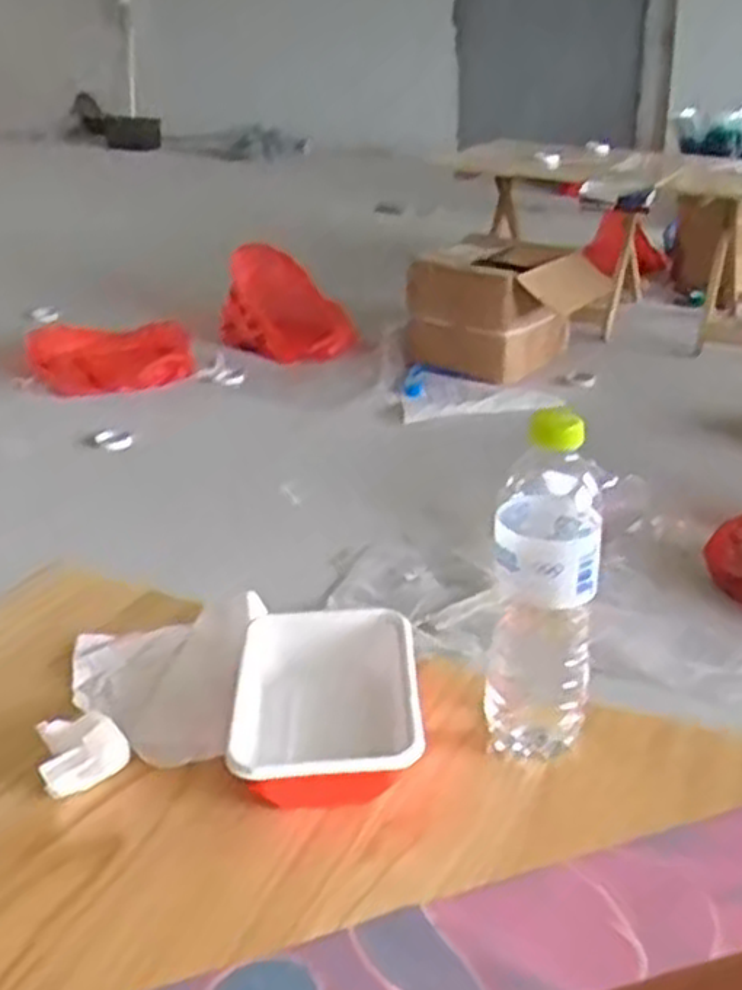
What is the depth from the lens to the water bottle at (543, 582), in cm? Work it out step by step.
Edges: (556, 408), (534, 758)
Physical size parallel to the image plane ~ 23.5 cm
Size in the image = sqrt((556 - 534)**2 + (758 - 408)**2) = 351 px
Focal length ~ 1020 px
Distance from the camera = focal length * physical size / size in the image = 1020 * 23.5 / 351 = 68.3 cm
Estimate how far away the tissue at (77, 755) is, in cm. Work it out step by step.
Edges: (38, 767), (130, 748)
Physical size parallel to the image plane ~ 6.0 cm
Size in the image = sqrt((130 - 38)**2 + (767 - 748)**2) = 94 px
Distance from the camera = focal length * physical size / size in the image = 1020 * 6.0 / 94 = 65.1 cm
